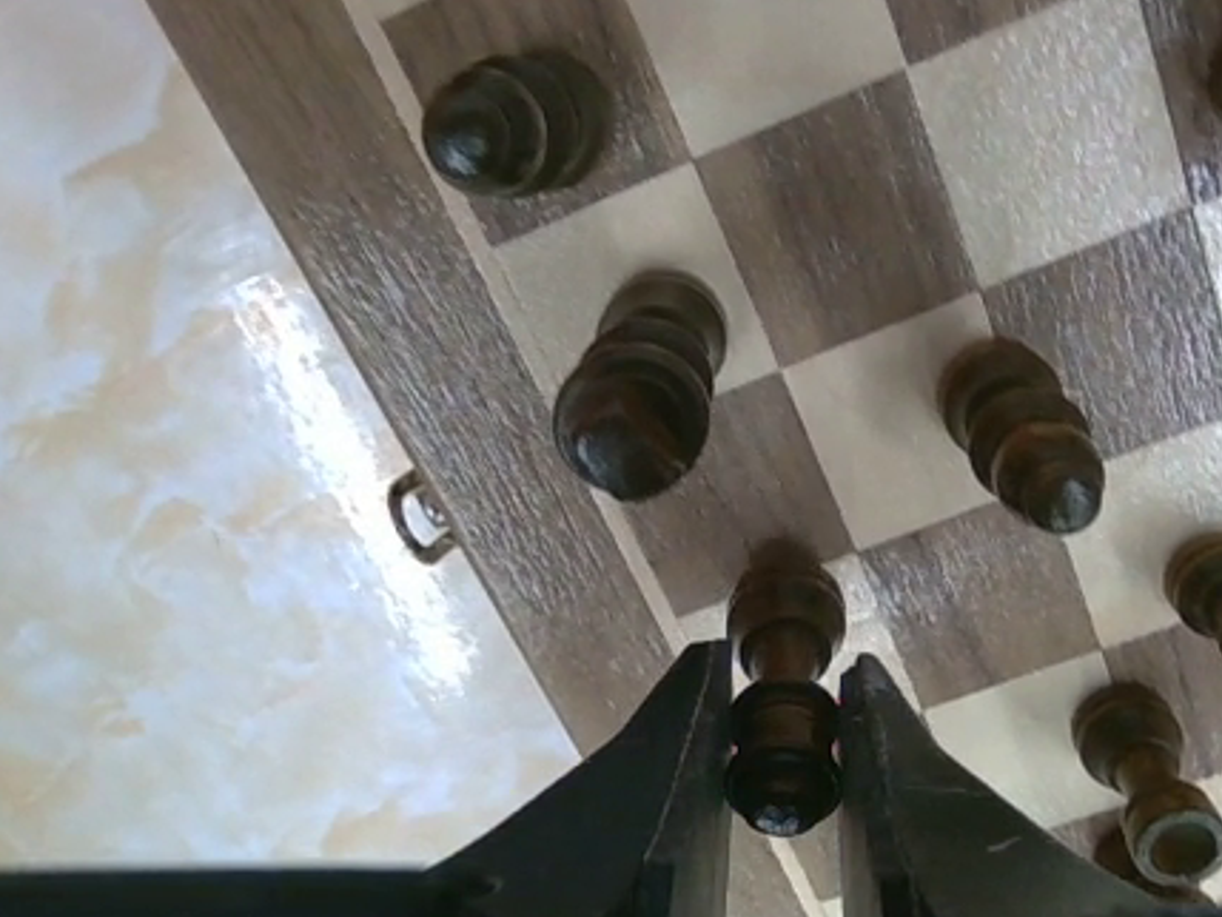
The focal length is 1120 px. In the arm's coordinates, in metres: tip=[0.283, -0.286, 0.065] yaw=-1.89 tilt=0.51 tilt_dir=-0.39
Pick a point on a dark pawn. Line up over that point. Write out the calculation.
Dark pawn: at (1009, 417)
Spot straight below the gripper: (782, 683)
Error right in the picture ≈ 0.028 m
Error up in the picture ≈ 0.038 m
Picture right, in the arm's axes = (cos(yaw), sin(yaw)) = (cos(-1.89), sin(-1.89)) = (-0.314, -0.949)
Picture up, in the arm's axes = (-sin(yaw), cos(yaw)) = (0.949, -0.314)
Move = error right × picture right + error up × picture up = 0.028 × (-0.314, -0.949) + 0.038 × (0.949, -0.314) = (0.027, -0.039) m
New position = tip + move = (0.283, -0.286) + (0.027, -0.039) = (0.310, -0.325) m
Distance to move = √(0.027² + (-0.039)²) = 0.047 m
Lined up before moving (within 0.02 m)? 0.047 ≥ 0.02, so no
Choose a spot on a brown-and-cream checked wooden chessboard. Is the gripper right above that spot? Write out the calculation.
Brown-and-cream checked wooden chessboard: at (915, 123)
Spot straight below the gripper: (782, 683)
Error right in the picture ≈ 0.018 m
Error up in the picture ≈ 0.070 m
Picture right, in the arm's axes = (cos(yaw), sin(yaw)) = (cos(-1.89), sin(-1.89)) = (-0.314, -0.949)
Picture up, in the arm's axes = (-sin(yaw), cos(yaw)) = (0.949, -0.314)
Move = error right × picture right + error up × picture up = 0.018 × (-0.314, -0.949) + 0.070 × (0.949, -0.314) = (0.061, -0.039) m
New position = tip + move = (0.283, -0.286) + (0.061, -0.039) = (0.344, -0.325) m
Distance to move = √(0.061² + (-0.039)²) = 0.072 m
Lined up (within 0.02 m)? 0.072 ≥ 0.02, so no
